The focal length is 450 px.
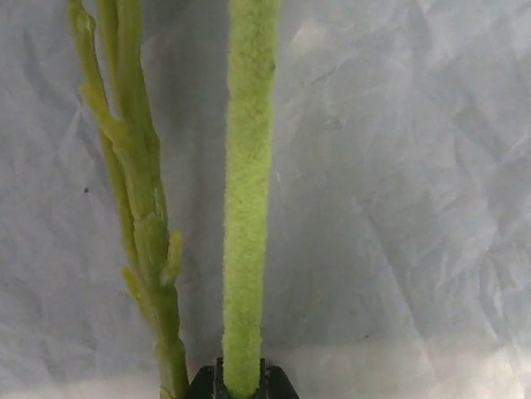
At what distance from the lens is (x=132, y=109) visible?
74 millimetres

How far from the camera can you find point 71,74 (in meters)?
0.08

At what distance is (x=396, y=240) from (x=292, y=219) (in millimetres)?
18

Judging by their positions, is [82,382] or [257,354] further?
[82,382]

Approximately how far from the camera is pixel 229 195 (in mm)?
69

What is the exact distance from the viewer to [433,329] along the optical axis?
0.08 m

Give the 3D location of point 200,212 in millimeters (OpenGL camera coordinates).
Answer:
(-12, -2, -80)

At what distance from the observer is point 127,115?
0.242ft

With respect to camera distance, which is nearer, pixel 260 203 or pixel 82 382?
pixel 260 203

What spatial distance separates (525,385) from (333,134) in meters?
0.05

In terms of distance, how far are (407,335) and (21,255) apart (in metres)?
0.08

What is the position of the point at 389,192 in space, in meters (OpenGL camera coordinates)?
(0.020, 0.001, -0.074)

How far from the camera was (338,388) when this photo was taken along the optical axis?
8.4 centimetres

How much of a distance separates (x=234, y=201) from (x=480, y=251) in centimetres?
4.0

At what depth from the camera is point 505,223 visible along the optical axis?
7.1 centimetres

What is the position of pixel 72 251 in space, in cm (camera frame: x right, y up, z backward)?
(-3.9, -1.1, -8.8)

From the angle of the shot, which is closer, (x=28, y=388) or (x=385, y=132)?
(x=385, y=132)

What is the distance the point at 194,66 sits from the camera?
0.07 m

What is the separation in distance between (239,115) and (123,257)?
0.130 ft

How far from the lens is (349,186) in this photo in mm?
75
